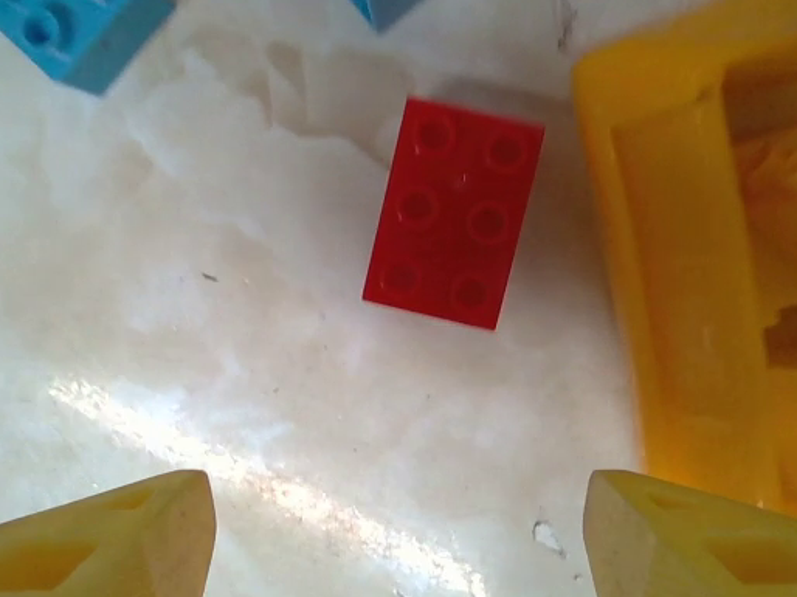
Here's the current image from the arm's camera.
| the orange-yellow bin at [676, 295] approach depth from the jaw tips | 1.4 inches |
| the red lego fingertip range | 2.6 inches |
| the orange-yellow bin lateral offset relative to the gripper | 2.1 inches to the right |
